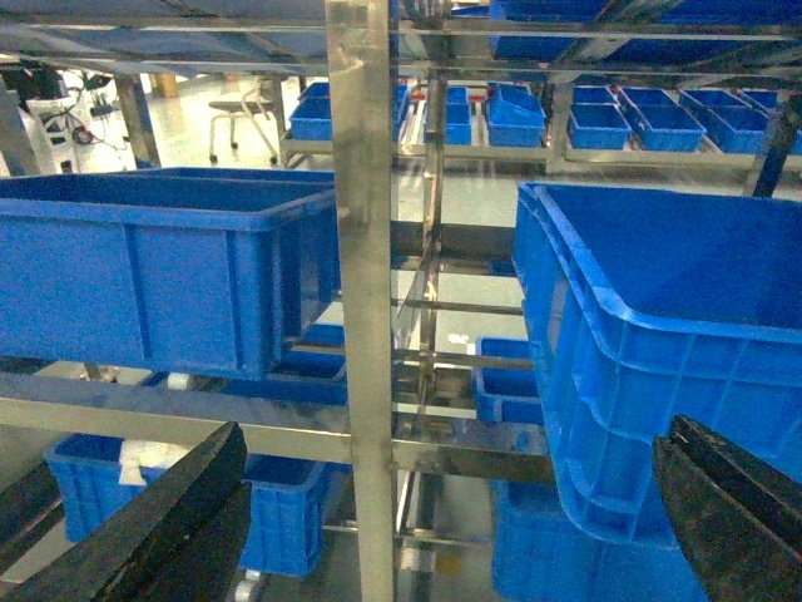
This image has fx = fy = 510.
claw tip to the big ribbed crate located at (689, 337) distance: 8.5 in
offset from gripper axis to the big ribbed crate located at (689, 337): 5.4 in to the right, 2.9 in down
